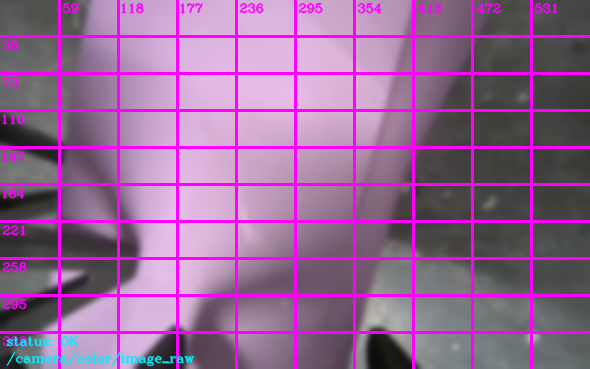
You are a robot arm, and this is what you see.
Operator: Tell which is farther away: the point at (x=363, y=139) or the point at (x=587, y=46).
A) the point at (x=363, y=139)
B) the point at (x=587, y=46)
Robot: B
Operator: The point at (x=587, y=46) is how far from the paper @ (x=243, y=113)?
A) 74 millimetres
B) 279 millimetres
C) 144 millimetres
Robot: C
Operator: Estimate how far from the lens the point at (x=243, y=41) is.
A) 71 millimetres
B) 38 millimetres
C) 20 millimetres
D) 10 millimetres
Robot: A
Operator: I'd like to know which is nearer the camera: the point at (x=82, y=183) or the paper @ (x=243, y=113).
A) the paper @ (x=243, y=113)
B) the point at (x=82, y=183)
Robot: A
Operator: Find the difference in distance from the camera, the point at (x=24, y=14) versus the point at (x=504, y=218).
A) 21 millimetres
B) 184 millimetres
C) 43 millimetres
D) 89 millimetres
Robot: D
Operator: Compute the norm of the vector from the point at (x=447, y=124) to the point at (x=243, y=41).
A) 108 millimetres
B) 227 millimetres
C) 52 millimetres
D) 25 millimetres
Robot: A
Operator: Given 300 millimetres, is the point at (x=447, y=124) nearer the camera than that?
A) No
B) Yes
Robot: B
